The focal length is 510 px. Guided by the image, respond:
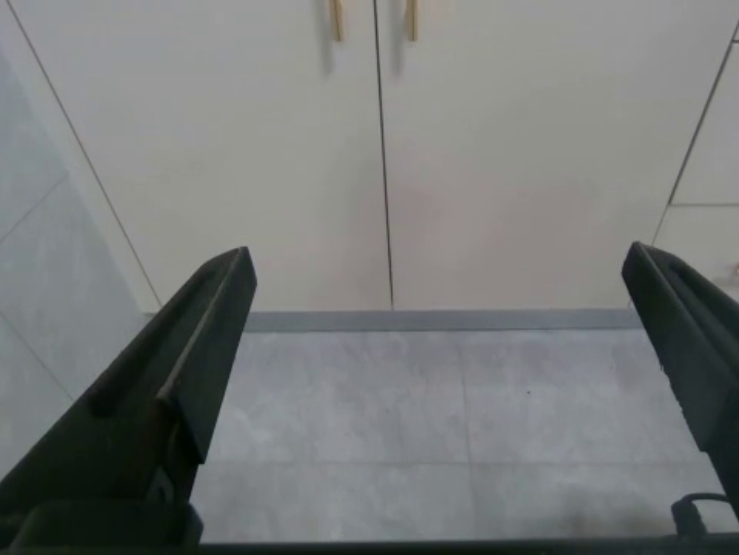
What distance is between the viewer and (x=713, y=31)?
0.538m

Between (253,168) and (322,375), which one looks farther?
(322,375)

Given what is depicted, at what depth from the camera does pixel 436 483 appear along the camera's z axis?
756 mm

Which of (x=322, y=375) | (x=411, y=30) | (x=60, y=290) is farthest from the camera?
(x=322, y=375)

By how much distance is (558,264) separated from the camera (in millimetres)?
796

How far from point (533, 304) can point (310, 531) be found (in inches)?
20.18

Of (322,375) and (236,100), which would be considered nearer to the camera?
(236,100)

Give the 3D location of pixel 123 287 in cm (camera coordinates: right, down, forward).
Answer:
(-40.8, 1.7, 86.2)

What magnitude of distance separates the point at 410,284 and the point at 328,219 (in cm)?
18.5

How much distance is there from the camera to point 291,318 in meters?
0.988

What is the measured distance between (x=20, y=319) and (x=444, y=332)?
672 millimetres

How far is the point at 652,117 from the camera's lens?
2.007 ft

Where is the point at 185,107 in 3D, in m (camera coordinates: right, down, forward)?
(-0.230, -0.214, 0.647)

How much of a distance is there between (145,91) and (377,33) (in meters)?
0.297

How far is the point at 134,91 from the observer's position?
0.638m

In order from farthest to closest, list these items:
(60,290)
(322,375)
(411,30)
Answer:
(322,375) > (60,290) > (411,30)

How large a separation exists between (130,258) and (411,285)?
46.0 centimetres

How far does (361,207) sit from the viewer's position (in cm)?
73.9

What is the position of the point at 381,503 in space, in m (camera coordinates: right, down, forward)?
(0.018, 0.338, 0.742)

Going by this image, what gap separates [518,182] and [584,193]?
0.327 ft

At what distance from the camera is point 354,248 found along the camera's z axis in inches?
31.32

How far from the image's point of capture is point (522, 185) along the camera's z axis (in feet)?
2.284

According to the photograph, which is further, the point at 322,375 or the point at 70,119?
the point at 322,375
